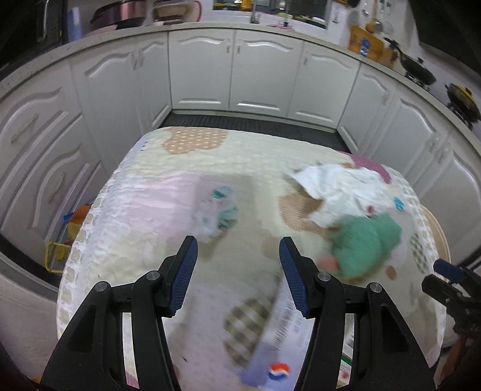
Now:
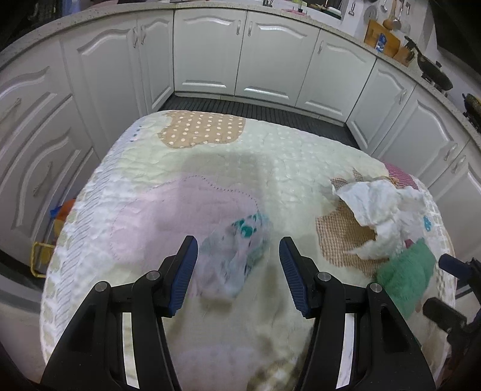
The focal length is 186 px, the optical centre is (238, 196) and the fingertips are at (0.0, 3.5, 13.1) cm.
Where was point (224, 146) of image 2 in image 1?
[210, 151]
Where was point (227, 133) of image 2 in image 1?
[213, 141]
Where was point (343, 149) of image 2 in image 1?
[311, 147]
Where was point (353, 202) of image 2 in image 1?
[305, 181]
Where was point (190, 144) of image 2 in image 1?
[185, 151]
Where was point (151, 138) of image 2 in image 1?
[156, 148]
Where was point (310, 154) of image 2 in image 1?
[278, 152]
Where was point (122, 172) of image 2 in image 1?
[136, 171]
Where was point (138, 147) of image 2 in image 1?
[147, 154]
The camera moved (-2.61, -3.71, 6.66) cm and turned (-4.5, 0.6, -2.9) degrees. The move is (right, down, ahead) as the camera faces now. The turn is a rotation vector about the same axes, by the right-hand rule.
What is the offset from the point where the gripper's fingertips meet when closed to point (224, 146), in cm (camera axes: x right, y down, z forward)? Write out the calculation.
Match in image 1: (210, 151)
Lens distortion: small
With the camera's turn undone = (210, 151) rotated by (4.5, -0.6, 2.9) degrees = (210, 134)
Parallax in x = 210 - 224 = -14 px
Pixels from centre = 210 - 238 = -28 px
Depth = (focal length × move right - pixels from centre × move ahead) / parallax = (186 × (-2.61) - (-28) × 6.66) / (-14) = (-485.46 - (-186.48)) / (-14) = -298.98 / (-14) = 21.4 cm
Right of the camera ≈ -1.7 cm
Down from the camera ≈ -5.9 cm
From the fingertips = (right, down, depth) - fingertips = (-1.7, -5.9, 21.4) - (0.0, 3.5, 13.1) = (-1.7, -9.4, 8.3) cm
Would closing now pinch that exact spot? no
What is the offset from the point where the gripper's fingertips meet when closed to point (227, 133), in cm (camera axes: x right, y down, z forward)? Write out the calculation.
Match in image 1: (213, 141)
Lens distortion: too large to triangulate
Depth by eye ≈ 22.2 cm
Right of the camera ≈ -1.4 cm
Down from the camera ≈ -7.9 cm
From the fingertips = (right, down, depth) - fingertips = (-1.4, -7.9, 22.2) - (0.0, 3.5, 13.1) = (-1.4, -11.4, 9.1) cm
Would closing now pinch that exact spot? no
